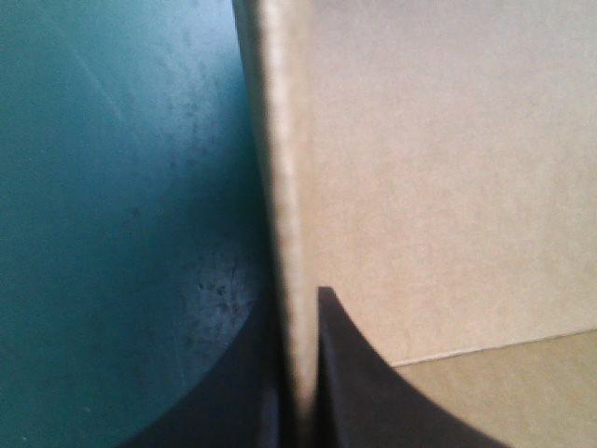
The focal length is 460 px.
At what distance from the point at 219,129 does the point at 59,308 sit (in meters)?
0.105

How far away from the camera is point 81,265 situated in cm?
20.2

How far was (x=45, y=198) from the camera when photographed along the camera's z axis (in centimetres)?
19.6

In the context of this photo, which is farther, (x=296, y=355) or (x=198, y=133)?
(x=198, y=133)

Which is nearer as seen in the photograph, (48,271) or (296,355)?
(296,355)

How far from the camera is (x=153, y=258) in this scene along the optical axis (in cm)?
20.7

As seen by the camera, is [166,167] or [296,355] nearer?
[296,355]

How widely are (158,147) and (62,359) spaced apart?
103mm

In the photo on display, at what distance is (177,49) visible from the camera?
0.196 metres

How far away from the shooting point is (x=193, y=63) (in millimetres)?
198

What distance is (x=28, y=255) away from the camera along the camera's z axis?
0.651 feet

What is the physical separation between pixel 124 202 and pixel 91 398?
0.091m

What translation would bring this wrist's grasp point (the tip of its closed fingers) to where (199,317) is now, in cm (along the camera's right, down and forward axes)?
(-4.6, 2.3, 9.4)

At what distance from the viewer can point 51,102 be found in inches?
7.52

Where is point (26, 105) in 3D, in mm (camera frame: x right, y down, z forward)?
(-109, -39, 190)

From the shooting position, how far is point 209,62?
19.9 centimetres

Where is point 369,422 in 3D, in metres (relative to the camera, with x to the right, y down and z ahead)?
(0.010, 0.030, 0.063)

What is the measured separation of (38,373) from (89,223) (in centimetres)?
7.1

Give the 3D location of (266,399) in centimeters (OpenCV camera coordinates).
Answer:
(-0.4, 3.0, 7.1)

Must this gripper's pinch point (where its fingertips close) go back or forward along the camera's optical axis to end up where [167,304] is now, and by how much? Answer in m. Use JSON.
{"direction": "forward", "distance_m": 0.091}

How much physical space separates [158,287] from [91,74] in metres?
0.095

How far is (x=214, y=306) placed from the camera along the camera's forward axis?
0.214m

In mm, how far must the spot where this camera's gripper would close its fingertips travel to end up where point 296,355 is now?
30

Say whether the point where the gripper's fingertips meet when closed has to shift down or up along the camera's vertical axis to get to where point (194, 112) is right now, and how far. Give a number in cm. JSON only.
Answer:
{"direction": "up", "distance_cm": 7.0}

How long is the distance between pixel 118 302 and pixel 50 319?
0.029m
